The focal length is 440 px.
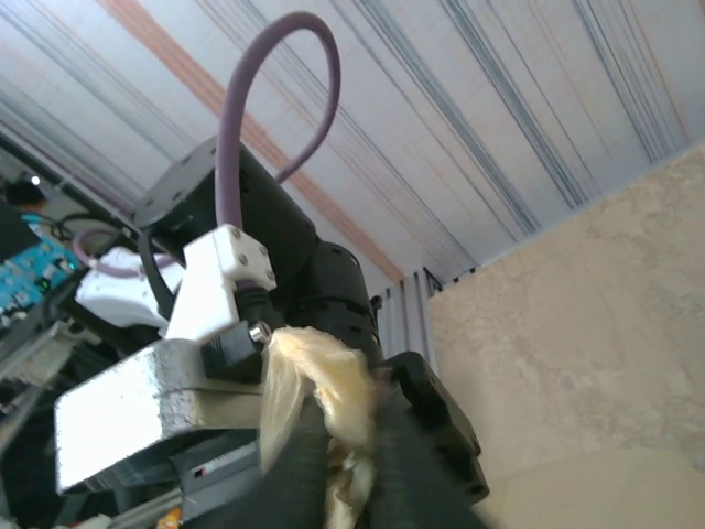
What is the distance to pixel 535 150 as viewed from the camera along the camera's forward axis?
0.60m

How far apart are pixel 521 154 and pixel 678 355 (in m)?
0.33

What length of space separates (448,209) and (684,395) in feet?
1.26

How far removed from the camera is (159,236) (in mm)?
173

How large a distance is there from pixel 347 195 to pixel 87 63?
0.39 m

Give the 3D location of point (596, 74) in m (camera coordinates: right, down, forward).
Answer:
(0.309, -0.235, 0.539)

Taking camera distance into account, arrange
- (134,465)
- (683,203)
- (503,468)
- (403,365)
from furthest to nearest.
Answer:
(683,203) → (503,468) → (403,365) → (134,465)

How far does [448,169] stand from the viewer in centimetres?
62.6

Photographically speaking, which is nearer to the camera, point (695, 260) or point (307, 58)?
point (695, 260)

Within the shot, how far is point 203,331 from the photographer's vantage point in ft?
0.36

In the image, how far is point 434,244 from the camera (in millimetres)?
707

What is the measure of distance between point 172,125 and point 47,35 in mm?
172

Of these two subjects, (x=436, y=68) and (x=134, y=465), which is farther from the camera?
(x=436, y=68)

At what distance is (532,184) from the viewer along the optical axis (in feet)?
2.08

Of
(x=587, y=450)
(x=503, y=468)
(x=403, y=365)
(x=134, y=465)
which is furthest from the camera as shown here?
(x=503, y=468)

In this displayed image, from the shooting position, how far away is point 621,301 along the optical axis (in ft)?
1.48

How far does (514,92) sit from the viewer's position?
0.56 metres

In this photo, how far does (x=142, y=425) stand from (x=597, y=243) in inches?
21.63

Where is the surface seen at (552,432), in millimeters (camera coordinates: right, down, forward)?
(195, 164, 415)

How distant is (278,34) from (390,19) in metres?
0.42

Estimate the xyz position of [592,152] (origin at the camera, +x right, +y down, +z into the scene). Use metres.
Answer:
(0.337, -0.152, 0.600)

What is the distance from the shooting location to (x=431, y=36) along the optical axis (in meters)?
0.52

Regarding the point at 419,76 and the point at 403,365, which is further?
the point at 419,76
